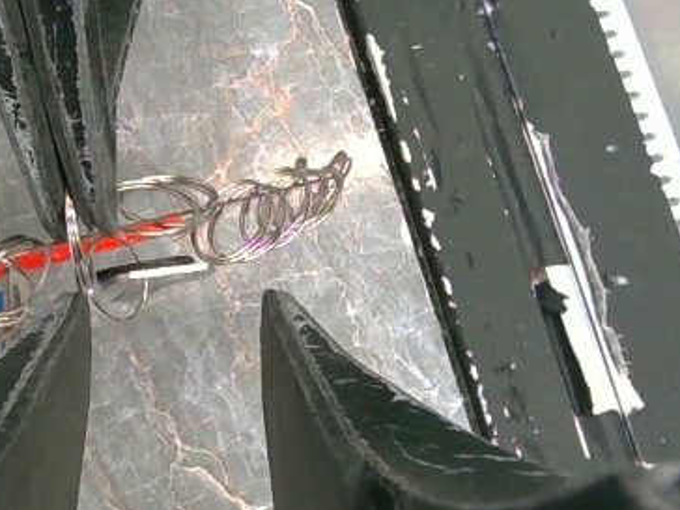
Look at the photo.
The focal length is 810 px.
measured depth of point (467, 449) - 87 millimeters
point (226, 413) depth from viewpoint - 375 millimeters
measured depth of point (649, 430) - 401 millimeters
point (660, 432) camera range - 402 millimeters
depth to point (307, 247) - 390 millimeters
